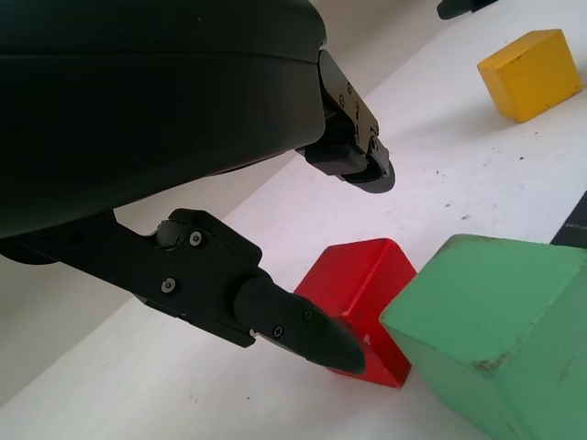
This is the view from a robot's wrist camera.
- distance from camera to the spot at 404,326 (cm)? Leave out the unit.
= 11.6
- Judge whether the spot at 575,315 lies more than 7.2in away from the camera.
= nope
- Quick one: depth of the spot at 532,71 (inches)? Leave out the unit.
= 10.1
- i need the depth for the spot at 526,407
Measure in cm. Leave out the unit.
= 9.2
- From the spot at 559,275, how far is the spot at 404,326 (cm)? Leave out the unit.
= 4.6
